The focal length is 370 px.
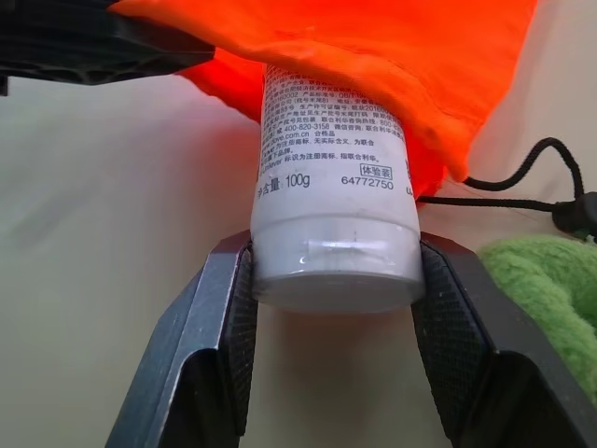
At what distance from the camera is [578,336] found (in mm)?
77

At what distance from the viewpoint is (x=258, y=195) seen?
8.6 centimetres

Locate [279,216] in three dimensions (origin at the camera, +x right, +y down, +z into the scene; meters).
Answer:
(-0.003, -0.002, 0.079)

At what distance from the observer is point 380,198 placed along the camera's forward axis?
7.7cm

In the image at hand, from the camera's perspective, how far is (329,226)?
7.4cm

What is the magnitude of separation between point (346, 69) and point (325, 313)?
2.29 inches

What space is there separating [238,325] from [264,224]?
0.023 m

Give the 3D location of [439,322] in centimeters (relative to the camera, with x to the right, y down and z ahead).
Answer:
(2.8, 1.9, 7.1)

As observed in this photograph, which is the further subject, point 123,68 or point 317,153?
point 123,68

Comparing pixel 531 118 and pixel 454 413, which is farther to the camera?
pixel 531 118

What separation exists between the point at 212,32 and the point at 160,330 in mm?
82

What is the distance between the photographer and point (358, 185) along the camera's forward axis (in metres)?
0.078

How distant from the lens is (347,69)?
0.283ft

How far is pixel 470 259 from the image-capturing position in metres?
0.072

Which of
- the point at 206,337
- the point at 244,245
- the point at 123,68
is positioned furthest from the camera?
the point at 123,68

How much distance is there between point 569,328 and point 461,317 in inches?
1.38

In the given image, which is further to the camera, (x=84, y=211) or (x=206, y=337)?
(x=84, y=211)

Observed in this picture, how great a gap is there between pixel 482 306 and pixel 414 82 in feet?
0.193

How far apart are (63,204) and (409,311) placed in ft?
0.436

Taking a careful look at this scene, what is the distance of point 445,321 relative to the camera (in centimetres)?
6.9

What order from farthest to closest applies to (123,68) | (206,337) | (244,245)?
(123,68) > (244,245) > (206,337)

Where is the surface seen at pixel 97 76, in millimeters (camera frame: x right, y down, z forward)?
(-63, -48, 118)

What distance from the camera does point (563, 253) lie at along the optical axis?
91 mm
